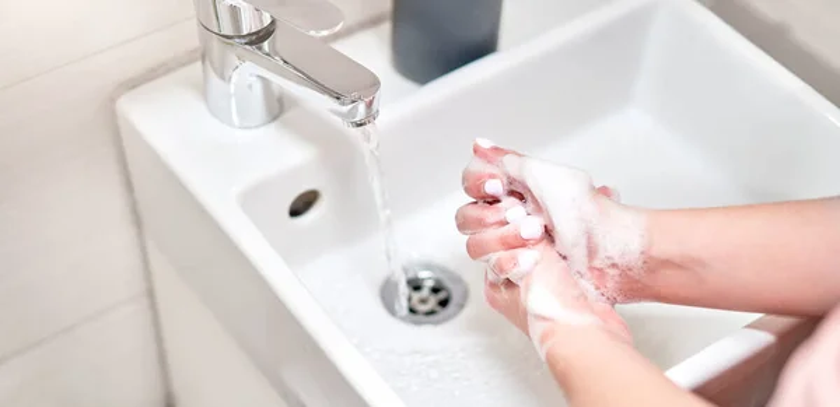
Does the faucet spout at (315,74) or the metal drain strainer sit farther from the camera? the metal drain strainer
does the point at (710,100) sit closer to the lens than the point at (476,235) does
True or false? false
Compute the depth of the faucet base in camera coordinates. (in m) around 1.082 m
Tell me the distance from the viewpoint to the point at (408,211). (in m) around 1.209 m
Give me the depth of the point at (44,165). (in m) around 1.109 m
